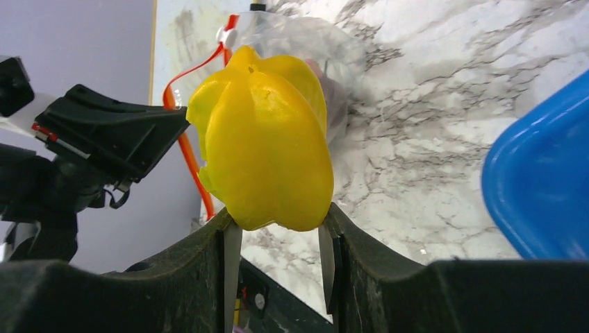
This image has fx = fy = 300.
estimated depth of point 365,134: 40 cm.
estimated depth of point 519,27: 27 cm.
estimated depth of point 497,109: 28 cm.
estimated depth of point 503,162: 17 cm.
